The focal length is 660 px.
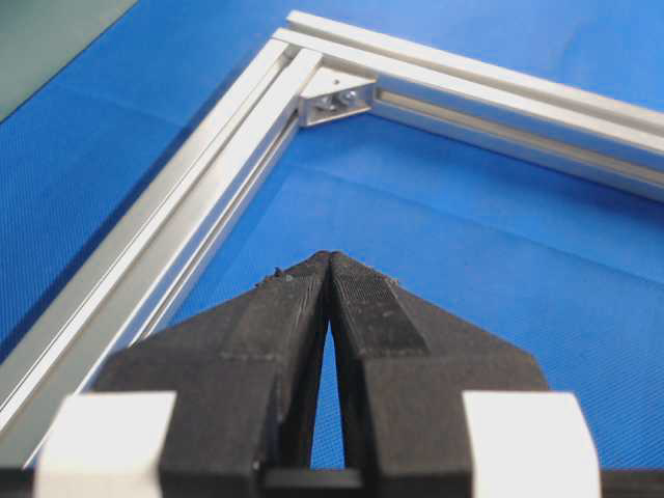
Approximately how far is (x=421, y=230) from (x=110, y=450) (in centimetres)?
22.5

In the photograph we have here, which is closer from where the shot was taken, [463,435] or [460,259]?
[463,435]

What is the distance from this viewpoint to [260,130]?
0.917 ft

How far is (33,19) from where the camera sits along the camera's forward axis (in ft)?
1.196

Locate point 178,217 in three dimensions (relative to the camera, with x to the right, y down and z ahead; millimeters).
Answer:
(-53, -10, 249)

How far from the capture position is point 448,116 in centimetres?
30.6

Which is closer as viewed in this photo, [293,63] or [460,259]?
[460,259]

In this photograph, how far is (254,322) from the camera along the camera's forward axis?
9.3 cm

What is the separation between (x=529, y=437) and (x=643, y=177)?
0.255 m

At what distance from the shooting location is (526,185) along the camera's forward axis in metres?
0.298

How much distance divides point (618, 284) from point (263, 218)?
147mm

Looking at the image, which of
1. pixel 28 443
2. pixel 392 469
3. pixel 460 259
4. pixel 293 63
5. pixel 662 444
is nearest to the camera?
pixel 392 469

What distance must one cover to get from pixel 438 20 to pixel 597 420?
25.1 centimetres

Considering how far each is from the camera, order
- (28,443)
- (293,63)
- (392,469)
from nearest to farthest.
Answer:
(392,469), (28,443), (293,63)

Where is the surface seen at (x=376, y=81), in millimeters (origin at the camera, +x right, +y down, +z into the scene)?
(26, -76, 306)

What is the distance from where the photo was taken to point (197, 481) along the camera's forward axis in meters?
0.061

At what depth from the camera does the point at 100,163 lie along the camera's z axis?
0.969 feet

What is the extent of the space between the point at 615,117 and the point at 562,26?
0.128m

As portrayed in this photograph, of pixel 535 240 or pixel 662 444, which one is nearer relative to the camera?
pixel 662 444

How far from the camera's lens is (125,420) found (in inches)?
2.60

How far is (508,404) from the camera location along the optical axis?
6.8 cm

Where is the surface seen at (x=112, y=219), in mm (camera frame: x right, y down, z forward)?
(-86, -10, 274)

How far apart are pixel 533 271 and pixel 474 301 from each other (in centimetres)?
3.1
